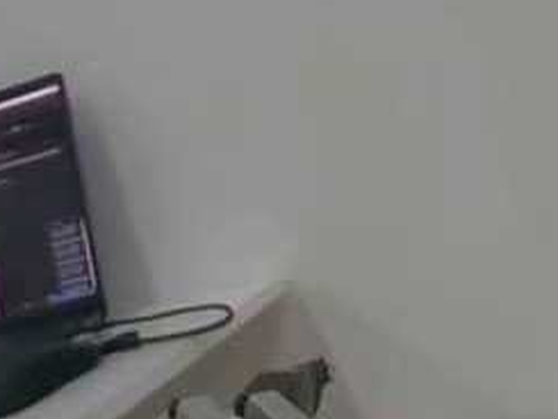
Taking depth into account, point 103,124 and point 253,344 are 282 mm apart.
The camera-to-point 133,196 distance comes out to 844 mm.
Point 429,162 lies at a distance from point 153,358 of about 302 mm.
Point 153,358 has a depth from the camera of 595 mm.
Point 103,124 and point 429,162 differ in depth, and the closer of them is point 429,162.
